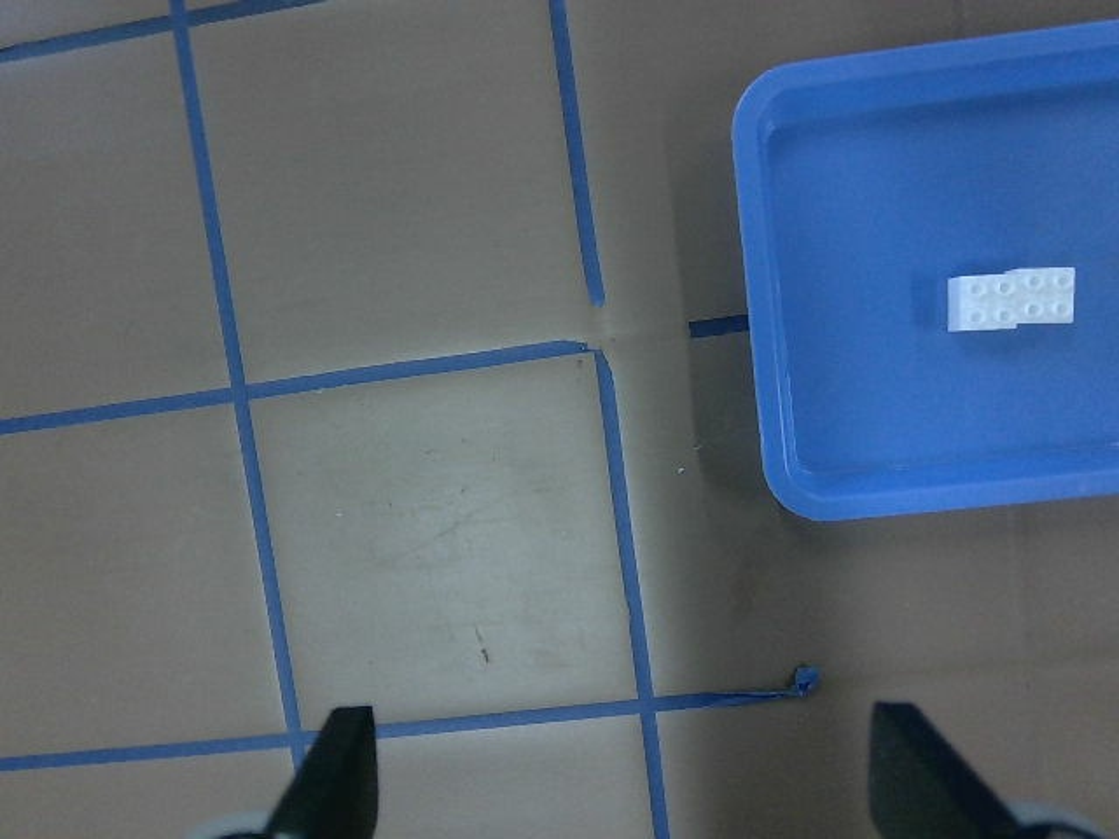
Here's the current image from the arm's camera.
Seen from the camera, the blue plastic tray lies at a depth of 49 centimetres.
